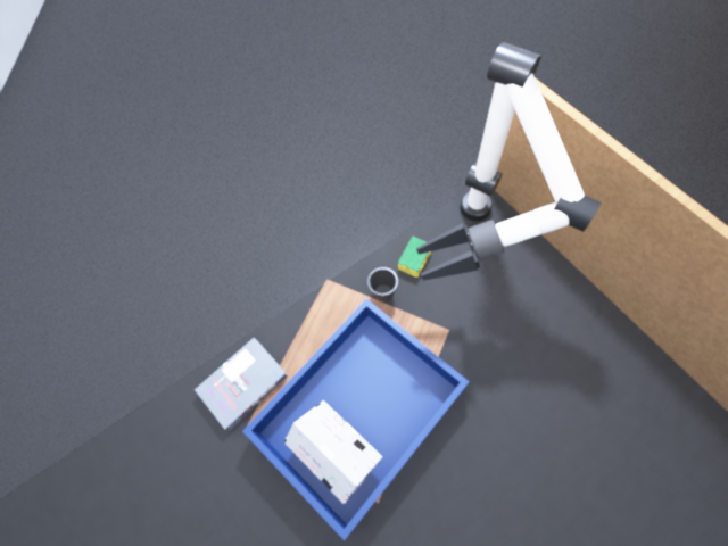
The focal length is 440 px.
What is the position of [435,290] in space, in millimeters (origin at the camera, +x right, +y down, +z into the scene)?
(183, 45, 1125)

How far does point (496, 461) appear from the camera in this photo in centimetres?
95.0

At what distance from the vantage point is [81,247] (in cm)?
231.5

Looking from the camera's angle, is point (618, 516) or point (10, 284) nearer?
point (618, 516)

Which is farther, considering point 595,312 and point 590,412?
point 595,312

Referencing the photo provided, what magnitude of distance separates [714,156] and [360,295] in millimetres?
2249

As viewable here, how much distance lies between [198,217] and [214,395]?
1.535 metres

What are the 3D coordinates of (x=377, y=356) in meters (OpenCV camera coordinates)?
(0.032, 0.202, 1.061)

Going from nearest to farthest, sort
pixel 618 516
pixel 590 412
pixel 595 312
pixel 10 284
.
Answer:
pixel 618 516 < pixel 590 412 < pixel 595 312 < pixel 10 284

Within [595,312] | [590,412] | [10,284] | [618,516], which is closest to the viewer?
[618,516]

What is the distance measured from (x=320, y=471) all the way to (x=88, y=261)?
1986 mm

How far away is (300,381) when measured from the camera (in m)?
1.004

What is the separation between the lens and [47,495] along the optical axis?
0.986 m

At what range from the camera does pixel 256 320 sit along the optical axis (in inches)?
81.54

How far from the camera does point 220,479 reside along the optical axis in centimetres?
97.4

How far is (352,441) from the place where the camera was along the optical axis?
92.1cm

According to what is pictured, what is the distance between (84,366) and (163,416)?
4.241ft

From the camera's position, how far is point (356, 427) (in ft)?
3.270

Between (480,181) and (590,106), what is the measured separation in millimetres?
1856

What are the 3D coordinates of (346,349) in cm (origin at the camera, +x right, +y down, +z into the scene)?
(-4.3, 18.8, 107.4)

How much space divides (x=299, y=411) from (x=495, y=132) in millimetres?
752

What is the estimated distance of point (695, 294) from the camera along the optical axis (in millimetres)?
851
